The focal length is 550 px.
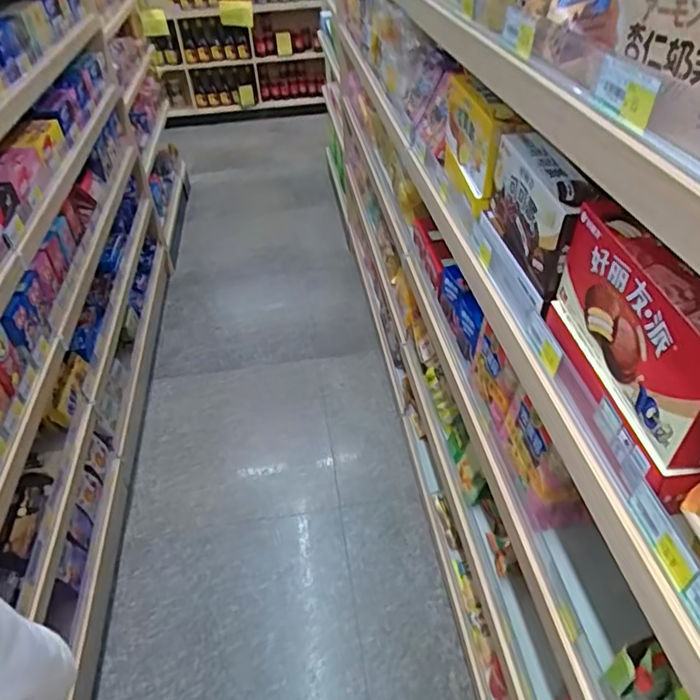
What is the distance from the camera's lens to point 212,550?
58.07 inches

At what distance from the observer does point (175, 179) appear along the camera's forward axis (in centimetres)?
269.0

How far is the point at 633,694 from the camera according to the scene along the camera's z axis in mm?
556

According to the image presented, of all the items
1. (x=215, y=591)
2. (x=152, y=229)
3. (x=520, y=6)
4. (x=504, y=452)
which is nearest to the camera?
(x=520, y=6)

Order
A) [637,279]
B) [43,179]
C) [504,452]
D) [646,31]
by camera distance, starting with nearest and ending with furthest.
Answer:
[646,31]
[637,279]
[504,452]
[43,179]

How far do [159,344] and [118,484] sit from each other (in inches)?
28.42

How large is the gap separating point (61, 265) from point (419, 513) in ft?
3.67

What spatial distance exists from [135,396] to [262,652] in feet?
2.87

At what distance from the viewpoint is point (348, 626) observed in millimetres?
1337

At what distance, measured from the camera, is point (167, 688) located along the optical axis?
4.079ft

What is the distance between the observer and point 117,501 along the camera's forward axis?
4.896 ft

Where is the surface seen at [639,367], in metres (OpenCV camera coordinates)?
(0.244, 0.015, 0.465)

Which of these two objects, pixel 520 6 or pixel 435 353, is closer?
pixel 520 6

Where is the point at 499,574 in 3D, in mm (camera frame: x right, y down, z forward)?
(261, 394, 966)

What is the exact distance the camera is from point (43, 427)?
1.25m

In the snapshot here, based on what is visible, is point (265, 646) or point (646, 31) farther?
point (265, 646)

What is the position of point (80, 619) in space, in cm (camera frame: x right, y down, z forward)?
(-63.2, 63.2, 129.4)

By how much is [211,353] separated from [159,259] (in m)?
0.47

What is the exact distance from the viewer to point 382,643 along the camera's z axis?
51.10 inches

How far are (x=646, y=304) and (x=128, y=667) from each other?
1349 millimetres

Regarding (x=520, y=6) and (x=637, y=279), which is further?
(x=520, y=6)

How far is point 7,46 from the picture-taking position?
116.0cm

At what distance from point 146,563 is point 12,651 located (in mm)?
1314
